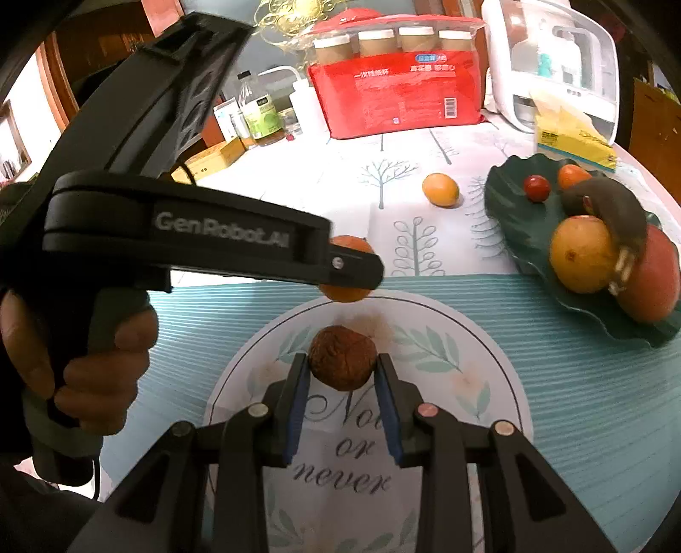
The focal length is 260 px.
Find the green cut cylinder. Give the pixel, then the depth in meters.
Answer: I can't see the green cut cylinder here.
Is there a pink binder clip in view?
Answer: No
